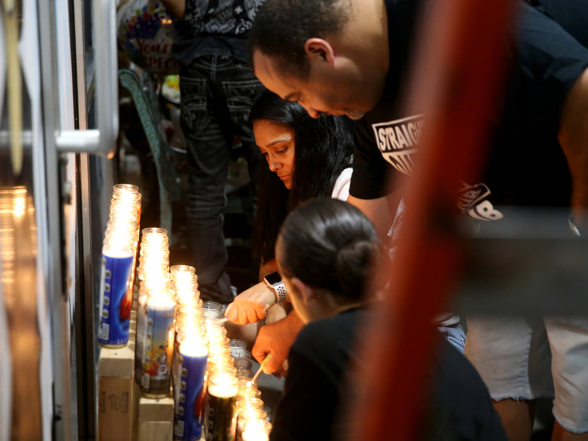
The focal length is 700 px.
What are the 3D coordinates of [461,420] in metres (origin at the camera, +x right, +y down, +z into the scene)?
(0.31, 0.37, 1.30)

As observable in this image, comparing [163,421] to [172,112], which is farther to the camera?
[172,112]

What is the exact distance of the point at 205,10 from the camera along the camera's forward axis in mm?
3486

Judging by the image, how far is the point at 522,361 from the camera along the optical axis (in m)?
2.44

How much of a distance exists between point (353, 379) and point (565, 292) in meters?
0.83

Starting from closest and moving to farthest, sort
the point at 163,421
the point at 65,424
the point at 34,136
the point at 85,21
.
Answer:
1. the point at 34,136
2. the point at 65,424
3. the point at 163,421
4. the point at 85,21

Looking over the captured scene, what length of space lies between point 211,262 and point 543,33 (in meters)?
2.58

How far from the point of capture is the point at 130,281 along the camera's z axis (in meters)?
1.85

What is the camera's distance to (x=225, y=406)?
1745 mm

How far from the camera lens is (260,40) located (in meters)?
1.62

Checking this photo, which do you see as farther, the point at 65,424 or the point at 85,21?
the point at 85,21

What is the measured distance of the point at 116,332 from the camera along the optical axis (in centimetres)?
181

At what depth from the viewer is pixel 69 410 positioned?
5.06ft

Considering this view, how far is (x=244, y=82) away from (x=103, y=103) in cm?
243

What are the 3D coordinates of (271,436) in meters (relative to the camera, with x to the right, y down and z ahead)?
(-0.04, 0.42, 1.37)

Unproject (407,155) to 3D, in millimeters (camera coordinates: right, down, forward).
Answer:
(287, -163, 1769)

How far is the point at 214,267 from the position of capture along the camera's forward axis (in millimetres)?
3762

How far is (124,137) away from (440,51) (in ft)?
16.4

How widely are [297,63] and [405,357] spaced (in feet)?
3.92

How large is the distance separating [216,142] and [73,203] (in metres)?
1.64

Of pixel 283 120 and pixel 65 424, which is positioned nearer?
pixel 65 424

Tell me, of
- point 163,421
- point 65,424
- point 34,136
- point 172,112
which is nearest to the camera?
point 34,136

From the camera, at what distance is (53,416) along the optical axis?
1.48 m
